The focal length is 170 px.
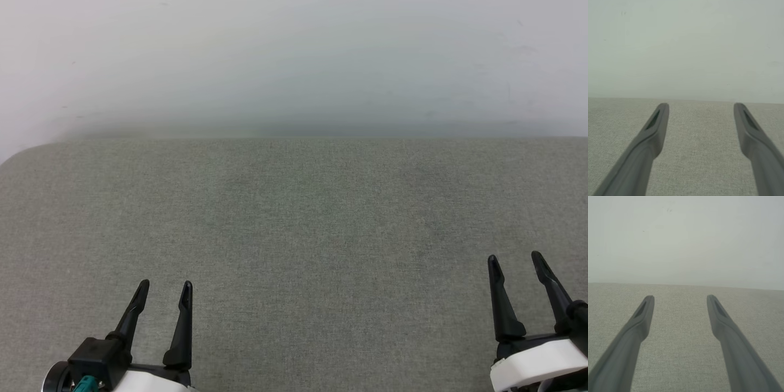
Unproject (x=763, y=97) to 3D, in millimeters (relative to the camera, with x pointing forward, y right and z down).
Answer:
(620, 304, -4)

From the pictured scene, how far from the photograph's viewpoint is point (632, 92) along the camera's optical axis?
0.752m

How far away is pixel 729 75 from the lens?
61.4cm

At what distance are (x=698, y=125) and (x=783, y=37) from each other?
0.428m

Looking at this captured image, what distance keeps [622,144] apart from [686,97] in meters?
0.404

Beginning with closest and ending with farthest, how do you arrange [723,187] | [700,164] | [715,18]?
[723,187] < [700,164] < [715,18]

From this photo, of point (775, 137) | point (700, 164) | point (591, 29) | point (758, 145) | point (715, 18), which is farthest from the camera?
point (591, 29)

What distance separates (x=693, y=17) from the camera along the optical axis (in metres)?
0.561

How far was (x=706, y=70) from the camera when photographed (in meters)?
0.626

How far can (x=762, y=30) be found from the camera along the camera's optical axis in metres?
0.526

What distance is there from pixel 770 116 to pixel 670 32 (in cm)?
44.2

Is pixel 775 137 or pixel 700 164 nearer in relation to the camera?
pixel 700 164

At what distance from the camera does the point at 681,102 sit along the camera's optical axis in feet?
1.580

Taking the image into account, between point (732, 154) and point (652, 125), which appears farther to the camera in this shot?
point (732, 154)

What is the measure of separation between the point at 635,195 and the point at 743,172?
21.7 centimetres

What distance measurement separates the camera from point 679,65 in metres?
0.643

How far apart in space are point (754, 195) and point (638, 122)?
0.273 meters

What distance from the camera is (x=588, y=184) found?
0.804ft

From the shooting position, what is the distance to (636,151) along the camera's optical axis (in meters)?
0.074

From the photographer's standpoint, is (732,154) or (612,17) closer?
(732,154)

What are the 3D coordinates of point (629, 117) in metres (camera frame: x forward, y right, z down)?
(0.405, -0.135, 0.047)

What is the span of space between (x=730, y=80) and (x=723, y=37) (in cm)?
15.8

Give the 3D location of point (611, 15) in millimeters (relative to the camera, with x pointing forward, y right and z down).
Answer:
(625, -277, -306)
